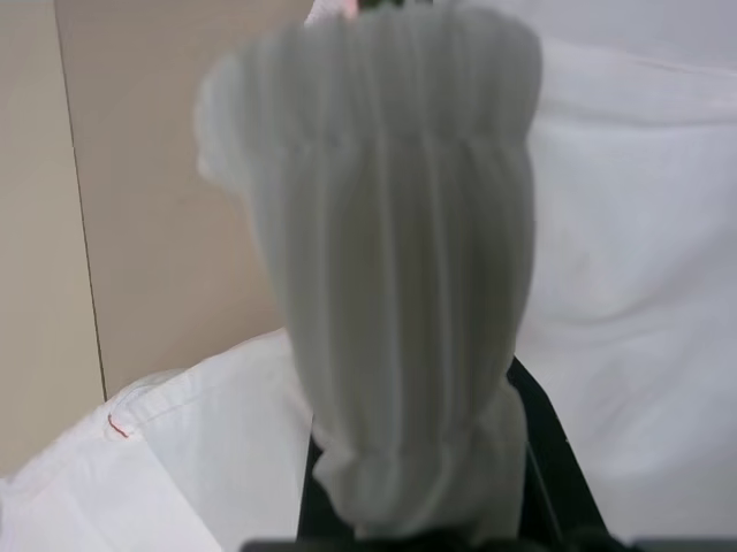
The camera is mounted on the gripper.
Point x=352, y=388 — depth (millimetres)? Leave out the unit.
61
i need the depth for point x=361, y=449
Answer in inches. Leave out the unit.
2.4
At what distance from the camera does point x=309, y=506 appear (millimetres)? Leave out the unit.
63
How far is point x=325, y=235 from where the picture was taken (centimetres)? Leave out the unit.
6.1
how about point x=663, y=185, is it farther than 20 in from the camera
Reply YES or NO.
NO
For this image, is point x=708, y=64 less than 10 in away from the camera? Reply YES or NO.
YES
